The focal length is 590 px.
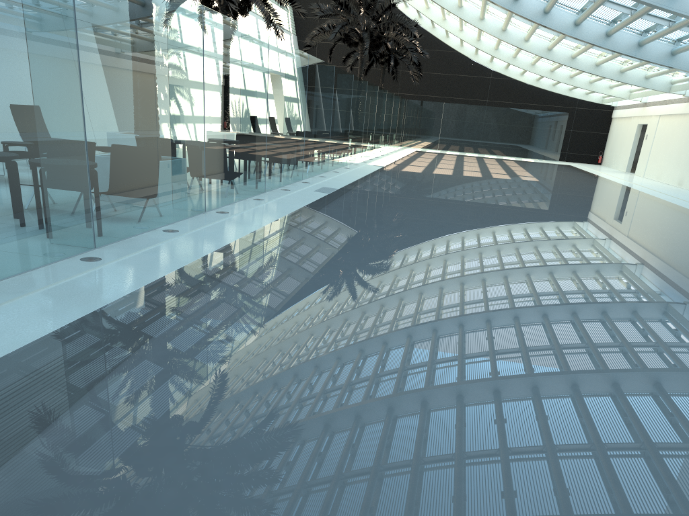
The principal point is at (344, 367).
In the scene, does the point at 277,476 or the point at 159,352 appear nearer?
the point at 277,476

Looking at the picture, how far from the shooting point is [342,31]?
23.8m

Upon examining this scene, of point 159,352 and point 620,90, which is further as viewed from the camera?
point 620,90

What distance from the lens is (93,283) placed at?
5078 millimetres

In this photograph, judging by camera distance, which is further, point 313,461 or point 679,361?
point 679,361

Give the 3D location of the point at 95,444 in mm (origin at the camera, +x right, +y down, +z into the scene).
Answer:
(-1181, 368, 2780)

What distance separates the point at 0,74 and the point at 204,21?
402 cm

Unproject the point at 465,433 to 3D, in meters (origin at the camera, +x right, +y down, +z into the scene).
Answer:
(0.65, 0.36, 3.18)

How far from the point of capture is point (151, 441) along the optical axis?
112 inches

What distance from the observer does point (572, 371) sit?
4.13m

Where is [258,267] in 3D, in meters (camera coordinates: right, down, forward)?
(-0.90, -1.05, 6.13)

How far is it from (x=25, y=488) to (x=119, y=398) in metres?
0.86

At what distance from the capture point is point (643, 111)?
28057 mm

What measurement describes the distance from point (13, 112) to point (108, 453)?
11.5ft

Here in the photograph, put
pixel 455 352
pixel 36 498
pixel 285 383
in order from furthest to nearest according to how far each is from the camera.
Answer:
pixel 455 352, pixel 285 383, pixel 36 498

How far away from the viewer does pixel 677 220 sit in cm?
1287

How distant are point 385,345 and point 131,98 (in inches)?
169

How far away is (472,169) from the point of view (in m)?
22.8

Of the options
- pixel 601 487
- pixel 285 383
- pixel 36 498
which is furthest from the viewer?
pixel 285 383

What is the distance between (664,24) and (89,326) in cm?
1612

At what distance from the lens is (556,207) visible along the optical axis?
1335 cm

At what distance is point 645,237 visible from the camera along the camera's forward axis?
1022 centimetres

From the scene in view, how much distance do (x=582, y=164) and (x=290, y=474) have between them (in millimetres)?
35691
